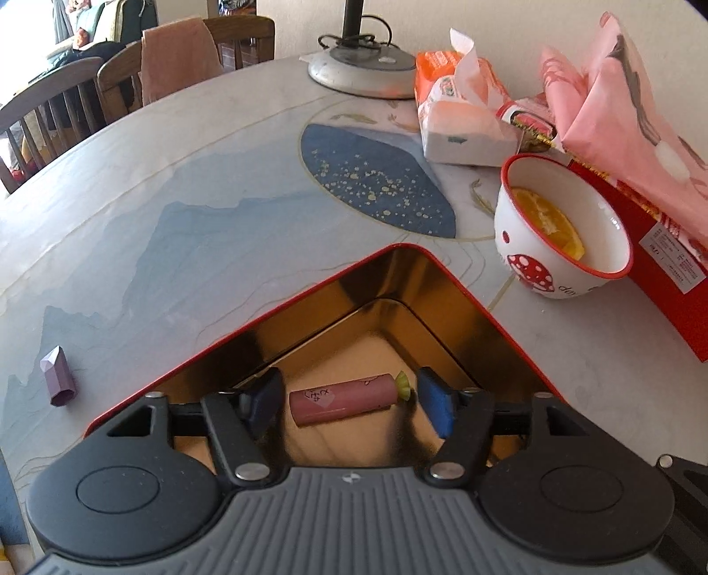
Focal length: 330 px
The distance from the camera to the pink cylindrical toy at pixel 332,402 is 14.8 centimeters.
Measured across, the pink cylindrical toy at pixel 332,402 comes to 1.7 centimeters.
